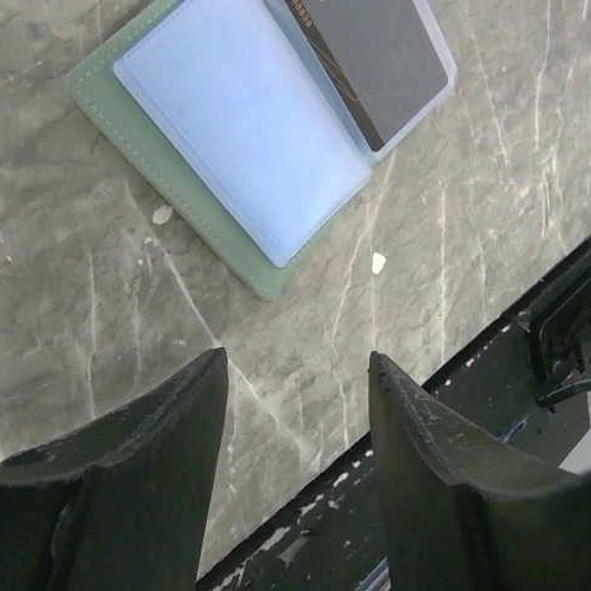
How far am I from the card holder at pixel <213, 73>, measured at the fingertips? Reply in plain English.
Right now, the card holder at pixel <213, 73> is 4.1 inches from the gripper tips.

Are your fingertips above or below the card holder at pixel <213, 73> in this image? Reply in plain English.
The fingertips appear below the card holder at pixel <213, 73> in the image.

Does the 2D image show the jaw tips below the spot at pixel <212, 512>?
No.

